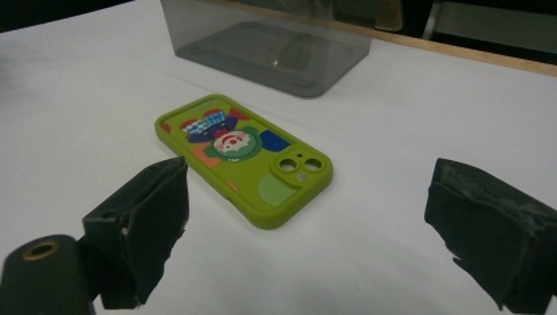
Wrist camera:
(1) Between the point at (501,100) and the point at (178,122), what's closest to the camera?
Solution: the point at (178,122)
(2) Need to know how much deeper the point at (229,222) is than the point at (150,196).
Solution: 11.7 centimeters
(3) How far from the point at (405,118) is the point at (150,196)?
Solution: 25.6 centimeters
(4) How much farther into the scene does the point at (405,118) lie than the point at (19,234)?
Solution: 8.9 centimeters
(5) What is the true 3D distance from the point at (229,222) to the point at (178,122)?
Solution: 11.2 centimeters
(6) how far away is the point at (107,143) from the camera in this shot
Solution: 24.7 centimeters
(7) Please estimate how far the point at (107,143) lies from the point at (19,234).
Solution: 9.2 centimeters
